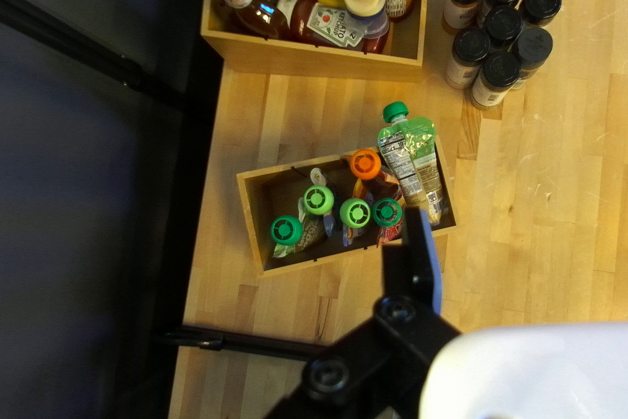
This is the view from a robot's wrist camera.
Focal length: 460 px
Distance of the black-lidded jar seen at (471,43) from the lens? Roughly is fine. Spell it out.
Five hundred forty-seven millimetres.
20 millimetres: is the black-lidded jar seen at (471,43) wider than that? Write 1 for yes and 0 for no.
1
